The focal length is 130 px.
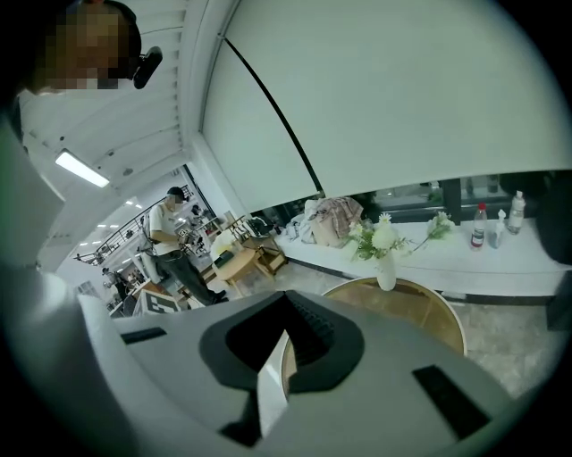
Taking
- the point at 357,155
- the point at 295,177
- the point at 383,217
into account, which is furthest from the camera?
the point at 295,177

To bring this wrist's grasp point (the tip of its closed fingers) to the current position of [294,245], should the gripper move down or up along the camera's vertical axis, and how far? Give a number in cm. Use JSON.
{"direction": "down", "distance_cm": 15.4}

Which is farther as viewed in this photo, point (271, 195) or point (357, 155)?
point (271, 195)

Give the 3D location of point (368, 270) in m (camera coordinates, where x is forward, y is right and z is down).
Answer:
(0.864, 0.603, 0.327)

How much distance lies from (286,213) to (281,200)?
0.404 m

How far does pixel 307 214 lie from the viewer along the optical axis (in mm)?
1094

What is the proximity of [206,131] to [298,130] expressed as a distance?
80.00 inches

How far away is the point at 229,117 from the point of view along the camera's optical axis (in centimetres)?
126.8

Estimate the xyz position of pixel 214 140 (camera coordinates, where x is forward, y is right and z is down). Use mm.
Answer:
(1867, -1189, -1422)

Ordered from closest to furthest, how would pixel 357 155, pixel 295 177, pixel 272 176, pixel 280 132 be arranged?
pixel 357 155 → pixel 280 132 → pixel 295 177 → pixel 272 176

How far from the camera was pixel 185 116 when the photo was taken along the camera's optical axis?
150.6 centimetres

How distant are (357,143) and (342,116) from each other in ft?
0.569

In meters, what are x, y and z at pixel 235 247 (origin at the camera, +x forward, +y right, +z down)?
(1.823, -0.708, 0.307)

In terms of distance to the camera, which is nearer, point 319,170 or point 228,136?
point 319,170

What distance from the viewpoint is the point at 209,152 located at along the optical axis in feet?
7.102

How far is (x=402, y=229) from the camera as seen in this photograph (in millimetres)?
722

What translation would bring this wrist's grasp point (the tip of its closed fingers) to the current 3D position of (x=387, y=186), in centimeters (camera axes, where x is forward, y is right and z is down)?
(55.1, 59.7, -28.5)

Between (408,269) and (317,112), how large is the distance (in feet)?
3.544

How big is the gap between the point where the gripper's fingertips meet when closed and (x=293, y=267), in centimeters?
167.0

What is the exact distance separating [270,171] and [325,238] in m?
0.891

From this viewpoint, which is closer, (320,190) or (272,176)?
(320,190)

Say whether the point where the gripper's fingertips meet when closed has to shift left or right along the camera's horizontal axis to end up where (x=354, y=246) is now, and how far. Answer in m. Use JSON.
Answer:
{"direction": "right", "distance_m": 0.211}

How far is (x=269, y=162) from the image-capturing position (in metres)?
1.276

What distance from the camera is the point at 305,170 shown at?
1032mm

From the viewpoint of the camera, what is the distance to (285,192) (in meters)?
1.375

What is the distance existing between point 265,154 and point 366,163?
943 millimetres

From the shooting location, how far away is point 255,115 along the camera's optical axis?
3.325 feet
